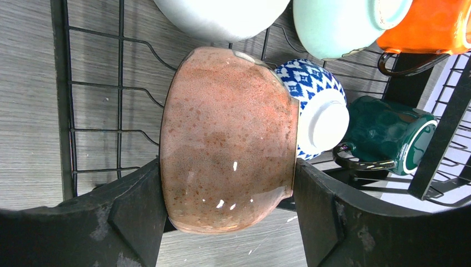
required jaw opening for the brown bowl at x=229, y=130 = 2.7 inches
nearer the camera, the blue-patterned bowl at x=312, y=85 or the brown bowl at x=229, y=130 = the brown bowl
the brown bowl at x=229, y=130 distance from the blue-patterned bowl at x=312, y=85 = 5.6 inches
